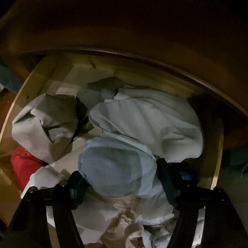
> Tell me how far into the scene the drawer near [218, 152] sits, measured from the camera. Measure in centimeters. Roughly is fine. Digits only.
13
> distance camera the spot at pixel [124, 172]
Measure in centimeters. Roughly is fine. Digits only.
9
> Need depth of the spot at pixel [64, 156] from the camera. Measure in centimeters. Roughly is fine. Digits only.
16
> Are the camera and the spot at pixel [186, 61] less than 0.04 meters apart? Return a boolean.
False
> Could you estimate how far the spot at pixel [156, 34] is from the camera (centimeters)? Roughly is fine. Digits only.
5
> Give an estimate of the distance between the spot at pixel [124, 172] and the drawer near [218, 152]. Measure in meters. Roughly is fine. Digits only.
0.14
